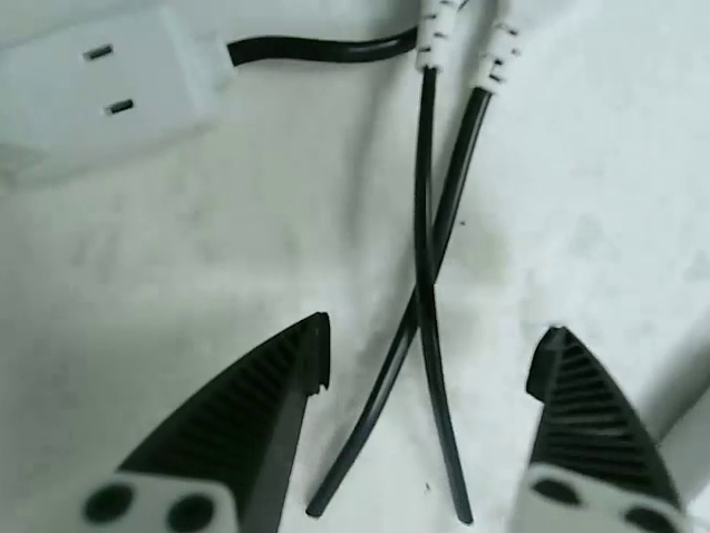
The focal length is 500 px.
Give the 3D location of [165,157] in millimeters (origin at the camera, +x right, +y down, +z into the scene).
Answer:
(-52, -30, 139)

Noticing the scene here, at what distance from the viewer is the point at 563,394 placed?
0.323 feet

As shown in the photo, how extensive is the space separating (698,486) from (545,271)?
8.0 centimetres

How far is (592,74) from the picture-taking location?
0.13 m

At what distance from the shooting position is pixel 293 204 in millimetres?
140

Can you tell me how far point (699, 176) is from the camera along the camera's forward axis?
5.40 inches

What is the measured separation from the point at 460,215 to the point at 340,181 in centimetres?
3.5

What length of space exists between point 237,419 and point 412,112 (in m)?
0.09

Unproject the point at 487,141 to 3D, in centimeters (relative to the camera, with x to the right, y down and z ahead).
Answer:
(3.6, -3.4, 13.6)

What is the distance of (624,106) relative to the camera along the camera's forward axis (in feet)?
0.44

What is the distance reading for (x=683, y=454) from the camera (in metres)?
0.15

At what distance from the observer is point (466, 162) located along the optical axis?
0.442 feet

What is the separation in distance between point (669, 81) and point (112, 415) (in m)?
0.18

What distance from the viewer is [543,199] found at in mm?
139

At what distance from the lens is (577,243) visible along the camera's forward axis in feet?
0.46

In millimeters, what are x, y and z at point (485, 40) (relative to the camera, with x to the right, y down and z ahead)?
(34, -58, 131)

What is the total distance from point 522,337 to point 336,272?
0.186 feet

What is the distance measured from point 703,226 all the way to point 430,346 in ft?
0.27
